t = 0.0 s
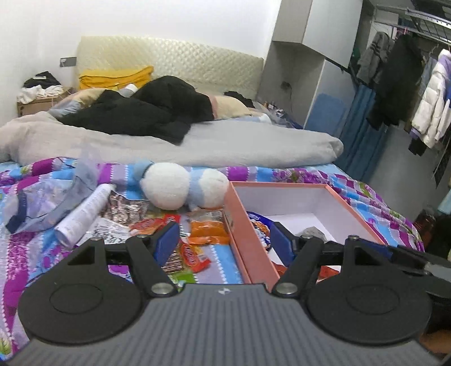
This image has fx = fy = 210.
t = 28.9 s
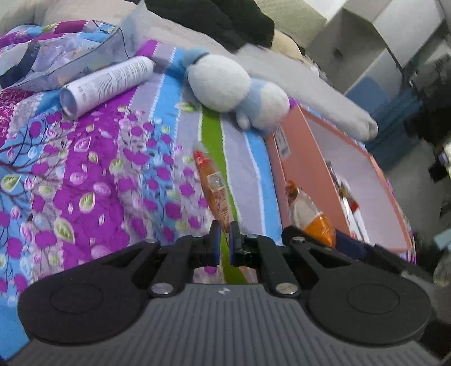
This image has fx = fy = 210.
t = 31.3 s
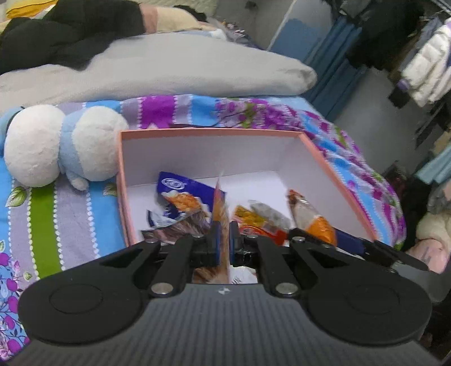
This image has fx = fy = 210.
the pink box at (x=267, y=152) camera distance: 404 mm.
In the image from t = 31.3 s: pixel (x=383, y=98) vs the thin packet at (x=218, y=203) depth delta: 1441 mm.
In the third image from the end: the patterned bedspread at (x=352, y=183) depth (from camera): 936 mm.
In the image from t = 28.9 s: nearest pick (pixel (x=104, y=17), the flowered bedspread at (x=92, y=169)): The flowered bedspread at (x=92, y=169).
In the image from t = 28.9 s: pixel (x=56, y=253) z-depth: 159 mm.
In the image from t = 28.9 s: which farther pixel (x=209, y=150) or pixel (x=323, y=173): Pixel (x=209, y=150).
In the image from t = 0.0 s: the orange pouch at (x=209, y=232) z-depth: 480 mm.
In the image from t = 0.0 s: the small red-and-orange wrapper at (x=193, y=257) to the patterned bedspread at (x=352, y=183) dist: 889 mm.
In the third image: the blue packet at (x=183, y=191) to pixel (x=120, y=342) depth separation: 288 mm.
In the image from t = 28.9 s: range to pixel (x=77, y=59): 220 mm.
